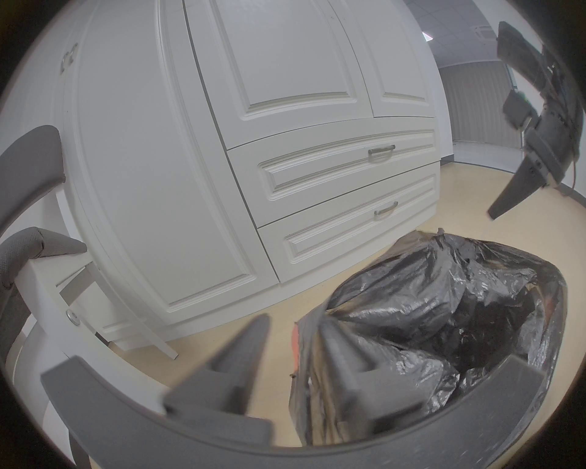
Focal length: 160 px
Q1. What distance is pixel (372,179) from the camera at?
A: 41.0 centimetres
B: 28.6 centimetres
A1. A

Q2. what is distance between pixel (354,159) and pixel (239,220)
A: 20.8 centimetres
B: 32.5 centimetres
C: 50.8 centimetres
A2. B

Q3. Please verify whether the lens is less than 90 centimetres from pixel (396,154).
A: Yes
B: No
A3. A

Q4. Is pixel (239,220) nearer the camera than pixel (194,336), or is it the reverse?
A: pixel (194,336)
B: pixel (239,220)
A4. B

